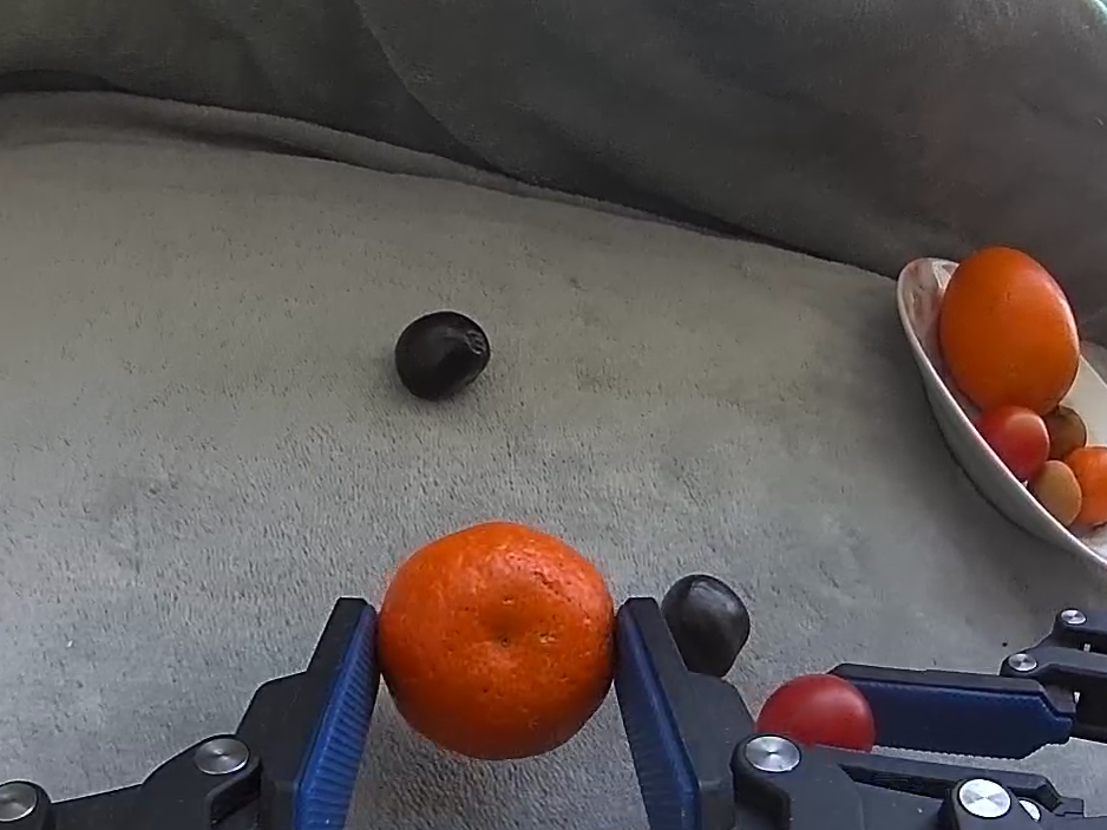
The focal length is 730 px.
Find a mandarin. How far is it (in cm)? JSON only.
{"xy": [497, 641], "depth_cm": 10.7}
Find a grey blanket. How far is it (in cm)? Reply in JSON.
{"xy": [40, 474], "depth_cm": 14.5}
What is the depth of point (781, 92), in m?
0.24
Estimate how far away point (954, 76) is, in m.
0.24
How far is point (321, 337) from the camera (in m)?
0.20
